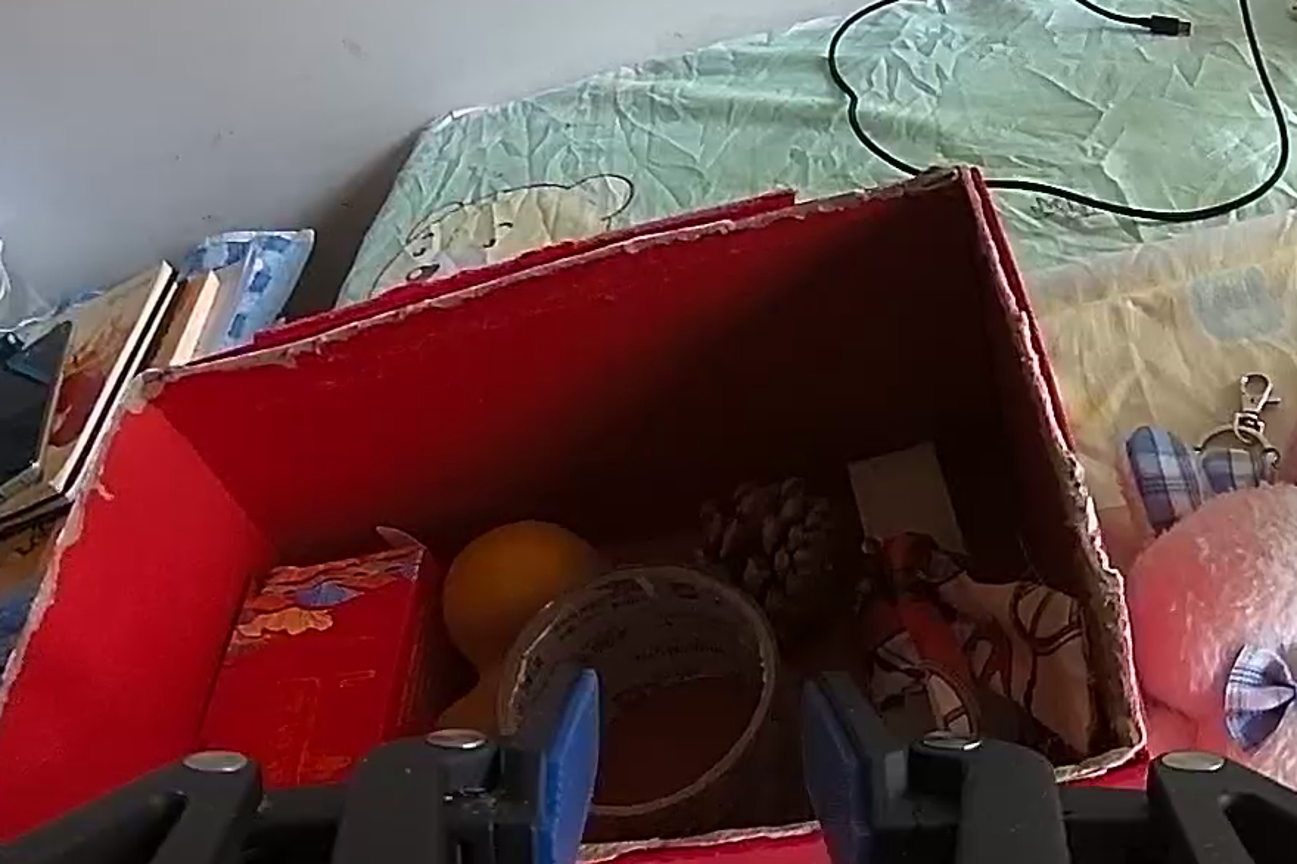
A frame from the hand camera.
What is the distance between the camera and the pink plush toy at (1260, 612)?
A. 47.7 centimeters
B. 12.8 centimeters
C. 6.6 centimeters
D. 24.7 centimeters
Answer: D
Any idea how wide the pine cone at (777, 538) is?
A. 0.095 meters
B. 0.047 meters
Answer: B
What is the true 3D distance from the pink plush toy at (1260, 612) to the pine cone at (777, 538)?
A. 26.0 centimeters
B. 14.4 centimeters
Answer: B
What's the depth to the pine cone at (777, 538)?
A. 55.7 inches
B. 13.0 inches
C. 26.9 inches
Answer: B
